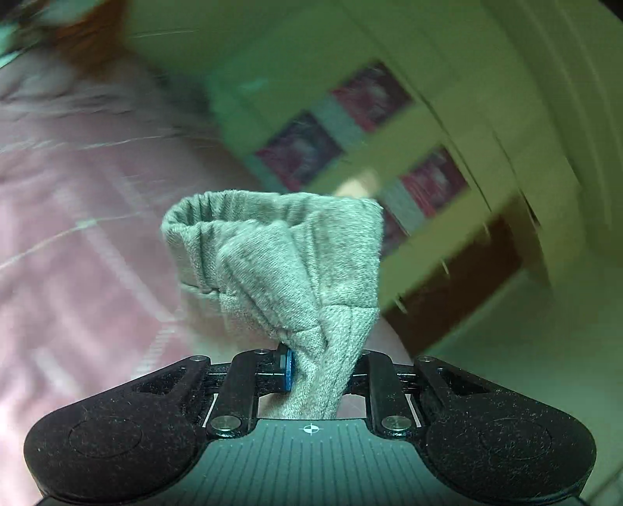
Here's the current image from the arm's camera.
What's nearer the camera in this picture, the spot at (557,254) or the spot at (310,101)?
The spot at (310,101).

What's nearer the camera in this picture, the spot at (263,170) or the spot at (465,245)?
The spot at (263,170).

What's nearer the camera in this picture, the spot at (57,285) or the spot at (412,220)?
The spot at (57,285).

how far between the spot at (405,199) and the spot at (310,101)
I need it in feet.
~3.0ft.

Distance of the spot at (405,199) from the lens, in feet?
~6.3ft.

